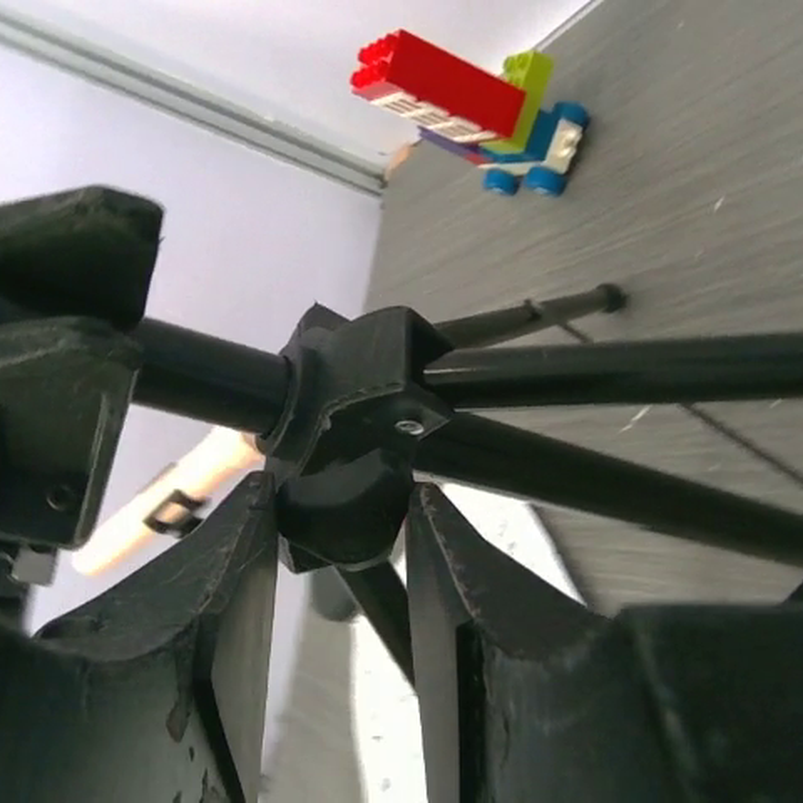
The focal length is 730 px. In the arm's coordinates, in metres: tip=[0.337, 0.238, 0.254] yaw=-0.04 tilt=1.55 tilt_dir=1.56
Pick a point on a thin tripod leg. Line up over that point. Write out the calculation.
Thin tripod leg: at (576, 308)
Spot straight below the gripper: (343, 497)
Offset right in the image ≈ -0.097 m (measured in the arm's xy plane; from this camera angle, the point appears right of the landing spot)
Offset up in the image ≈ 0.249 m
Image right, in the arm's axes = (cos(yaw), sin(yaw)) = (cos(-0.04), sin(-0.04)) = (0.999, -0.040)
Image up, in the arm's axes = (-sin(yaw), cos(yaw)) = (0.040, 0.999)
Move = offset right × image right + offset up × image up = -0.097 × (0.999, -0.040) + 0.249 × (0.040, 0.999) = (-0.087, 0.253) m
New position = tip + move = (0.337, 0.238) + (-0.087, 0.253) = (0.250, 0.491) m
Length of the move = √((-0.087)² + 0.253²) = 0.268 m
Lined up already (within 0.02 m)? 0.268 ≥ 0.02, so no
